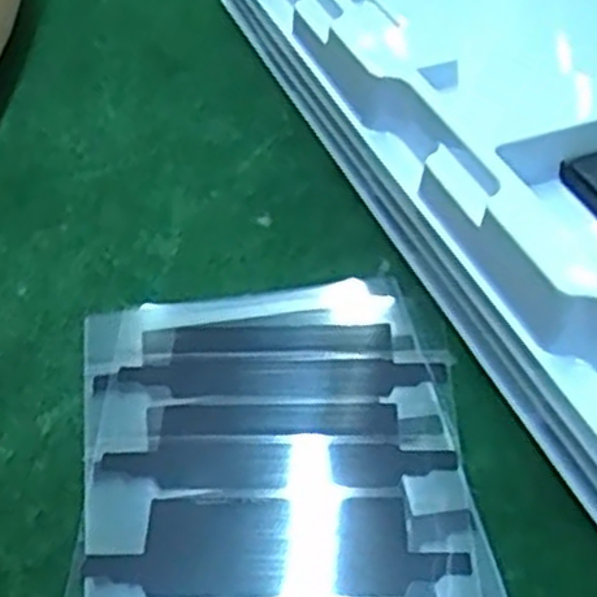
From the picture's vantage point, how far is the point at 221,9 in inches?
11.73

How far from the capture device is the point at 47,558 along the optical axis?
0.151 meters

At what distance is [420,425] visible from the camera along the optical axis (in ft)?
0.549

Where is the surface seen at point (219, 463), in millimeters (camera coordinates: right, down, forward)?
(-14, 30, 164)

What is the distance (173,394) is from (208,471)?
0.77 inches

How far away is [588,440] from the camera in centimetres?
14.5

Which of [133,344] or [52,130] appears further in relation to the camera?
[52,130]

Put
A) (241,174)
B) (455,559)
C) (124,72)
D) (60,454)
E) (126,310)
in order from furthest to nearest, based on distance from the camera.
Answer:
(124,72) → (241,174) → (126,310) → (60,454) → (455,559)

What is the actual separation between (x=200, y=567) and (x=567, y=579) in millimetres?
59

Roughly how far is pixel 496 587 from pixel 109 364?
0.084 m

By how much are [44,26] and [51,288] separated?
11.6cm

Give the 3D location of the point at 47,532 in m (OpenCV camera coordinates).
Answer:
(-0.042, 0.039, 0.154)

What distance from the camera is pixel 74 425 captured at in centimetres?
17.1

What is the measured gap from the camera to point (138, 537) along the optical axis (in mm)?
152

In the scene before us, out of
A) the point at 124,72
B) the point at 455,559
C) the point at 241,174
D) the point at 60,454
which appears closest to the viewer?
the point at 455,559

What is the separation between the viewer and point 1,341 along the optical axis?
0.616 ft

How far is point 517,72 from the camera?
1.127ft

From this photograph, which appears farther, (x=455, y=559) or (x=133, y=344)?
(x=133, y=344)

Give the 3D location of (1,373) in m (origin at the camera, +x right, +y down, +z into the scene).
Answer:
(-0.058, 0.015, 0.180)

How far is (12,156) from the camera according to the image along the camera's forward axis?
238 millimetres

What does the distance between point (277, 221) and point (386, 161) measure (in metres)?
0.032

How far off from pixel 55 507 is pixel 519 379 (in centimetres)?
8.4

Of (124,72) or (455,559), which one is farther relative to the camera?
(124,72)
